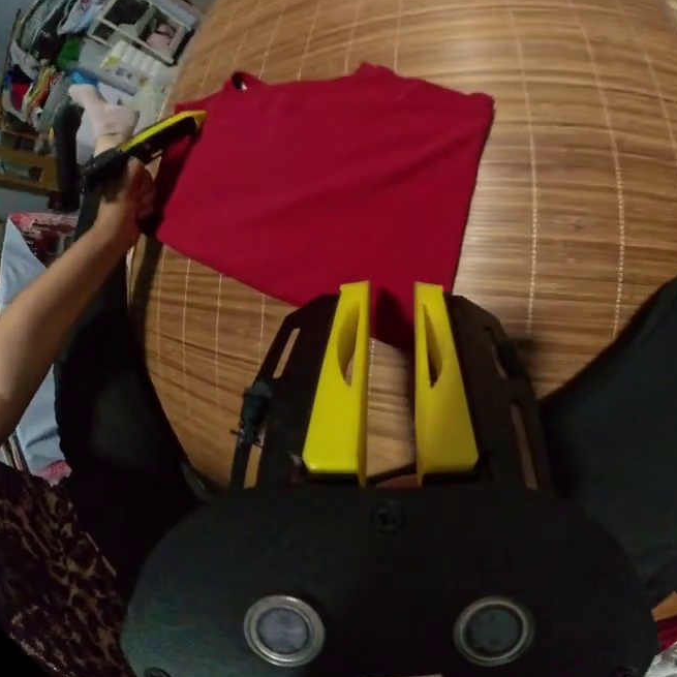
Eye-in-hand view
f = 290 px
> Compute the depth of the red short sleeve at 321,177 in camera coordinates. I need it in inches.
8.2
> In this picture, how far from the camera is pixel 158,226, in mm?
322
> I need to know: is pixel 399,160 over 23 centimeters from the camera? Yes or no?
no
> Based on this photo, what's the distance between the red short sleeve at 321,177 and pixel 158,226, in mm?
249
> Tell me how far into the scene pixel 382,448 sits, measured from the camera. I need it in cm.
21.8
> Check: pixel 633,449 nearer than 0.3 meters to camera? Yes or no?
yes
